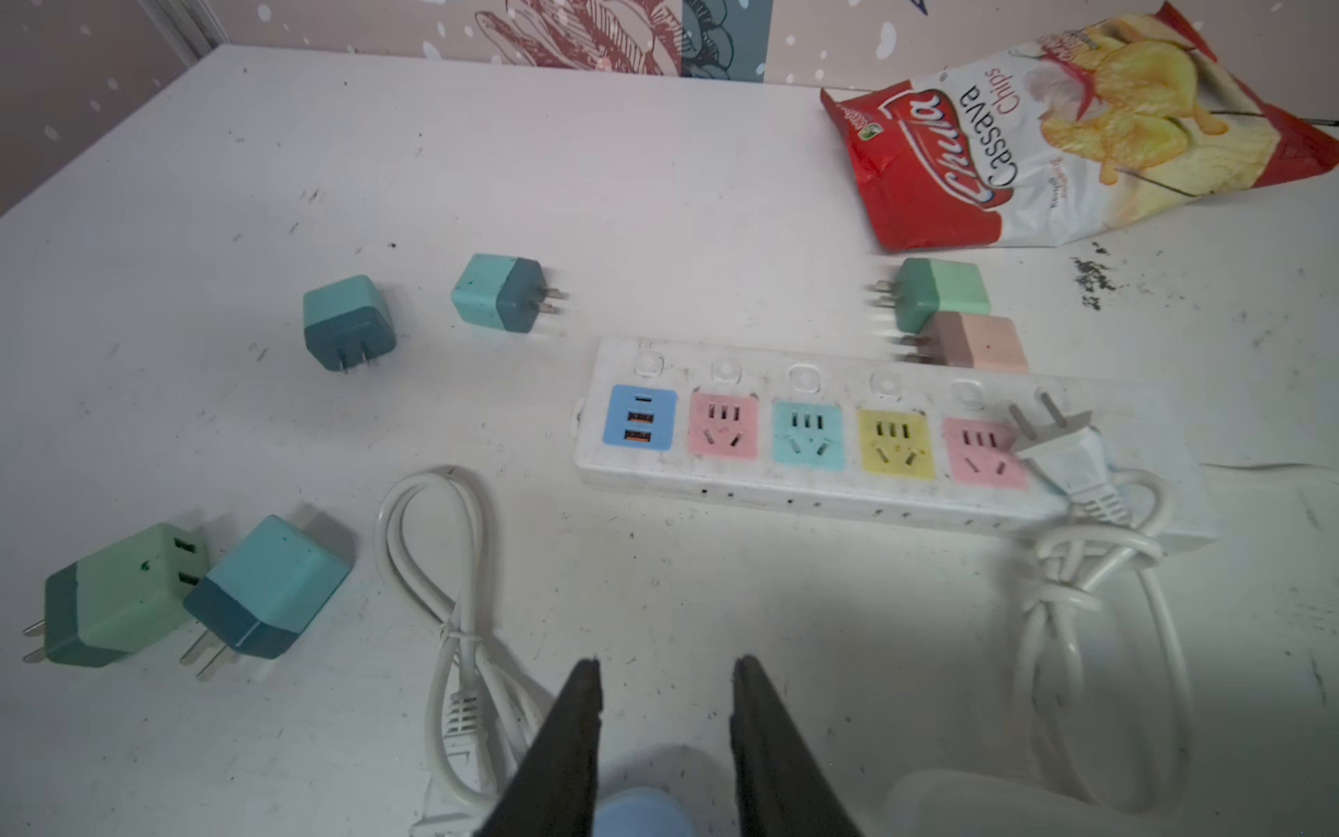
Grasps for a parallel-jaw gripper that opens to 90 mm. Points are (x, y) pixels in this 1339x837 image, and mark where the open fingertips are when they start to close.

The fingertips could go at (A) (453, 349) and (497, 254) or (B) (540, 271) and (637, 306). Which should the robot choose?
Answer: A

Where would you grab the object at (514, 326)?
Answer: [[485, 358], [519, 254]]

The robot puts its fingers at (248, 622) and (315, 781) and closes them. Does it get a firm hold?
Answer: No

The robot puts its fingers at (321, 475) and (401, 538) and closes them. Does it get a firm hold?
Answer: No

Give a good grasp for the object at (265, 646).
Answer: [[249, 525], [363, 612]]

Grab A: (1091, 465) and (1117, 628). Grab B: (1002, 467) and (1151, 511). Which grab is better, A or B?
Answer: A

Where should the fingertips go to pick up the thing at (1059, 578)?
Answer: [[999, 541], [1163, 600]]

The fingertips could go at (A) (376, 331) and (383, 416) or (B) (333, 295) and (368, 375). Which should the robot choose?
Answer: B

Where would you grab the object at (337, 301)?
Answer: [[303, 358], [411, 313]]

